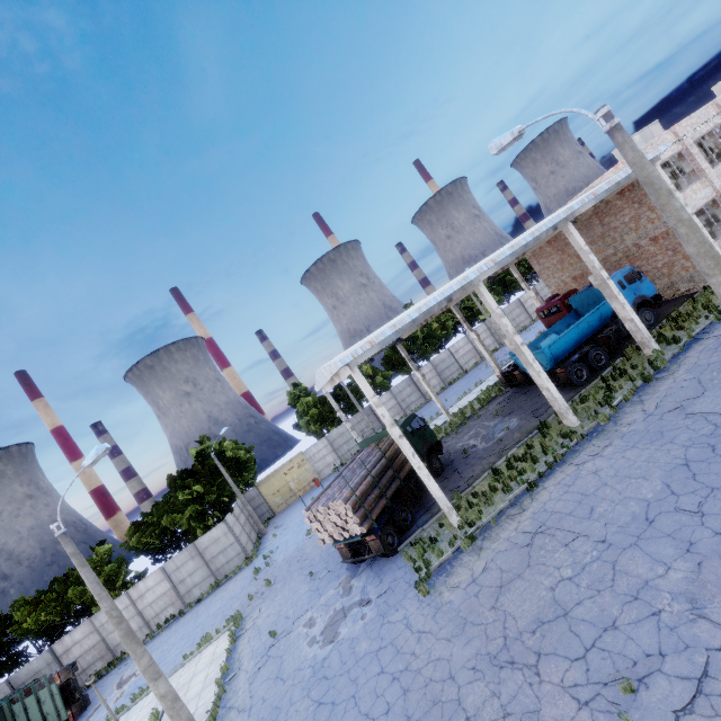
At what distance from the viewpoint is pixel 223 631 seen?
19.3m

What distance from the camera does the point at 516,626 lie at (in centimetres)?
900

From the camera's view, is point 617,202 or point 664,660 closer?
point 664,660

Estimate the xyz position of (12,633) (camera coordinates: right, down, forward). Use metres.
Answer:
(-26.17, 20.57, 27.14)

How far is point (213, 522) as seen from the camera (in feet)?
104

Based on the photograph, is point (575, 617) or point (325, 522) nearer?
point (575, 617)

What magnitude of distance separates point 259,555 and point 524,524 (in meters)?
23.0

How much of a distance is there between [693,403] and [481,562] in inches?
357

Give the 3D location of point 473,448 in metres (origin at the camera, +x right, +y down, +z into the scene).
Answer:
(6.60, 5.15, 21.00)

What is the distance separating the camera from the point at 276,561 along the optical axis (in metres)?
24.5

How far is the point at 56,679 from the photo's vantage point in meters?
21.1

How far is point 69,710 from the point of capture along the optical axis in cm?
2086

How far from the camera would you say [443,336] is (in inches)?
1863

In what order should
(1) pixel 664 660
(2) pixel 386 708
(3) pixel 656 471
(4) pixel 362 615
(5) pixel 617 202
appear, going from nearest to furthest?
(1) pixel 664 660 < (2) pixel 386 708 < (3) pixel 656 471 < (4) pixel 362 615 < (5) pixel 617 202

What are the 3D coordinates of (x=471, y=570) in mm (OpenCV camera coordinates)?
(3646, 6903, 11844)

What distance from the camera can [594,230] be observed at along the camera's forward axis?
24.8 m

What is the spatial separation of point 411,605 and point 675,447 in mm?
9793

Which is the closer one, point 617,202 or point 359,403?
point 617,202

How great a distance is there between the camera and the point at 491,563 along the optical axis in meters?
11.5

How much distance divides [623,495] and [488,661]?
241 inches

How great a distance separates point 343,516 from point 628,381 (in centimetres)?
1446

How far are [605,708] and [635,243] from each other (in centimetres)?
2525

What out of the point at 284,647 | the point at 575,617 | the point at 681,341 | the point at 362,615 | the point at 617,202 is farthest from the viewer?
the point at 617,202
